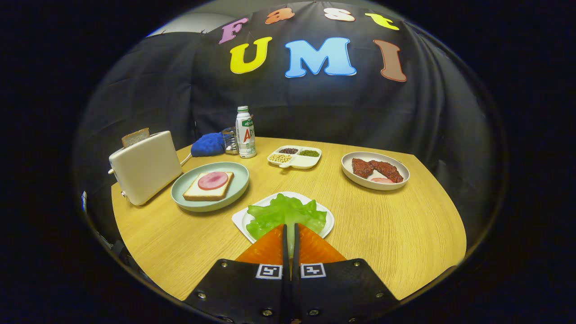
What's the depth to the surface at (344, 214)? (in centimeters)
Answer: 23.3 centimeters.
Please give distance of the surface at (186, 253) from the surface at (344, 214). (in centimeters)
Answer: 27.4 centimeters.
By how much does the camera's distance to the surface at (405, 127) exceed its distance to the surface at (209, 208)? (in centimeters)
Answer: 29.9 centimeters.
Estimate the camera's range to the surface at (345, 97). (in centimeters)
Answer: 59.9 centimeters.
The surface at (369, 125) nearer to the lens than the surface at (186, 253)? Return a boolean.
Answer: False
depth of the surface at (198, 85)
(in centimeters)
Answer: 86.1 centimeters.
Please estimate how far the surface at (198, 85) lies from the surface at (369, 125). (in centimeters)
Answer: 130.9 centimeters.
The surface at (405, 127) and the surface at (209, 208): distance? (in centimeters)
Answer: 79.6 centimeters.
